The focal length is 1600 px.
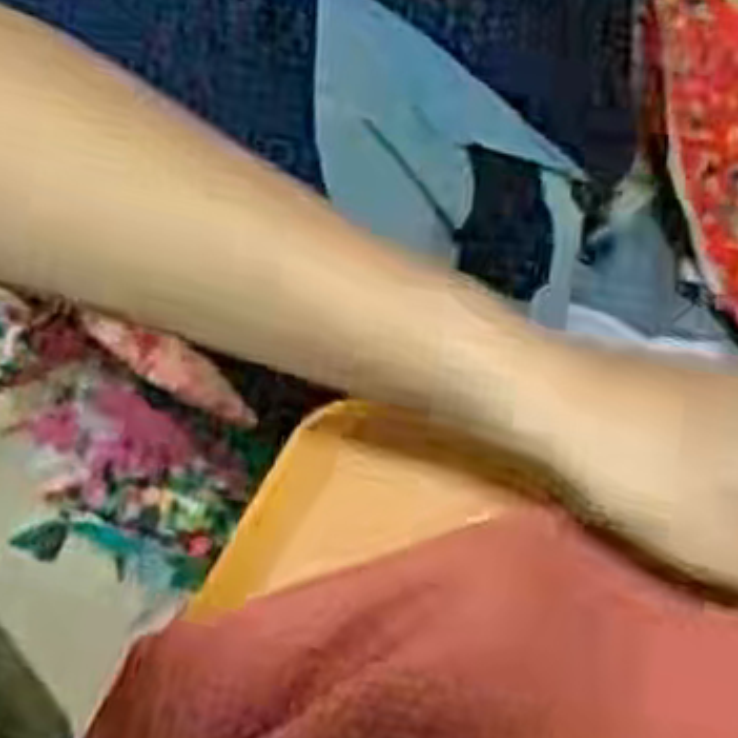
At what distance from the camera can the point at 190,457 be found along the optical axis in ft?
4.30

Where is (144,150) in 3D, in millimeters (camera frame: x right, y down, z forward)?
(-59, -58, 420)

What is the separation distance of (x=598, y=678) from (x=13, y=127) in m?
0.25

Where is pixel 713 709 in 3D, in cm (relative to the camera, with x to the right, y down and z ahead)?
(10.8, 10.6, 50.9)

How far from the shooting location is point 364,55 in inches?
32.63

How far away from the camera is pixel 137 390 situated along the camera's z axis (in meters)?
1.32

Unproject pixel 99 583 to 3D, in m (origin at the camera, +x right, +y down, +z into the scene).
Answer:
(-0.209, 0.165, 1.293)

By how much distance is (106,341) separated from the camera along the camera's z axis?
131.2 centimetres

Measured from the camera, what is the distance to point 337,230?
0.43 m

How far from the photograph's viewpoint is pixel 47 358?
1.32 meters

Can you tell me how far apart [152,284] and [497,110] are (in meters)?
0.46

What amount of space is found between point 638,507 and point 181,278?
5.41 inches

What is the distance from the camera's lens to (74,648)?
1281mm

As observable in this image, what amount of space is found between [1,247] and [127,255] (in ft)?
0.11

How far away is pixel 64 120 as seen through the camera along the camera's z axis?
16.36 inches

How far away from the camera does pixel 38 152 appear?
0.41 metres

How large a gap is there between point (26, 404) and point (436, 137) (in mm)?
582
